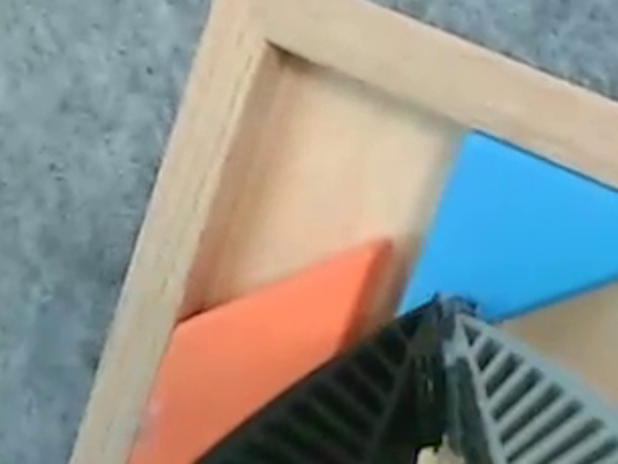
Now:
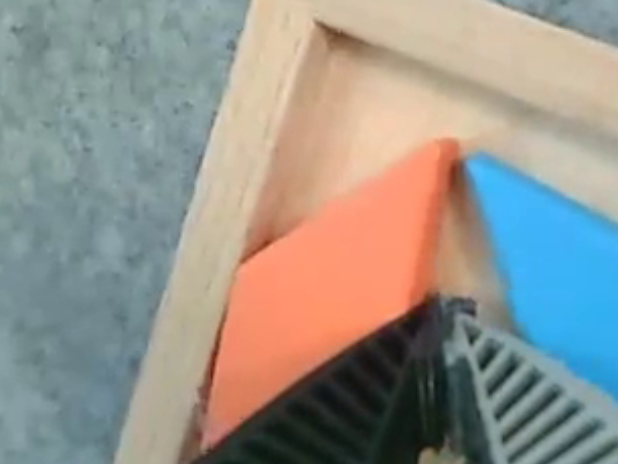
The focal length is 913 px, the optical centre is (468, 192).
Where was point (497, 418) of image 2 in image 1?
on the gripper
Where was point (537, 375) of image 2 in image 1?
on the gripper
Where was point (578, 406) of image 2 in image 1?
on the gripper
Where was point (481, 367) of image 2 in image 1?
on the gripper
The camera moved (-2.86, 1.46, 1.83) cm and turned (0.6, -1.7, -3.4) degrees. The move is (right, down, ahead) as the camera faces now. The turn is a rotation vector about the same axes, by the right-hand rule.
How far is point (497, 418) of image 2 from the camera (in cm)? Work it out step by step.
In image 1: it moves with the camera, so can't triangulate
Depth ≈ 9.9 cm
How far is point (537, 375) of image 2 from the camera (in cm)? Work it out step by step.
In image 1: it moves with the camera, so can't triangulate
Depth ≈ 10.4 cm
